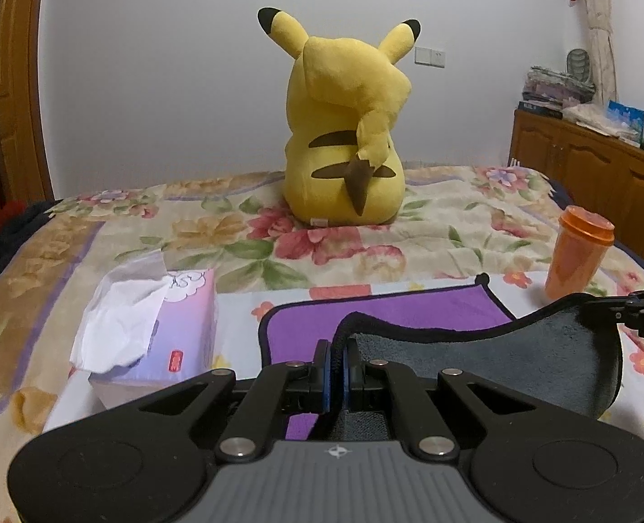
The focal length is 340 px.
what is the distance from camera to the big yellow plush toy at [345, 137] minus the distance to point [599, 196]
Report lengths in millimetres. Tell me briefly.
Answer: Approximately -540 millimetres.
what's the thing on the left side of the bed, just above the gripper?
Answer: a pack of tissues
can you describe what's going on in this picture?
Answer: a black gripper is holding the edge of a grey and purple cloth with black trim over a flowery bed, with a plush toy, a pack of tissues and an orange cup around it.
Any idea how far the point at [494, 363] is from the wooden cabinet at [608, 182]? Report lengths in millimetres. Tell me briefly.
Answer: About 1464 millimetres apart.
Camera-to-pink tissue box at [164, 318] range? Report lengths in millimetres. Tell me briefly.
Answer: About 260 millimetres.
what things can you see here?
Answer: pikachu plush, tissue pack, orange cup, purple and grey cloth, flowery bedding, wooden cabinet, light switch, black gripper
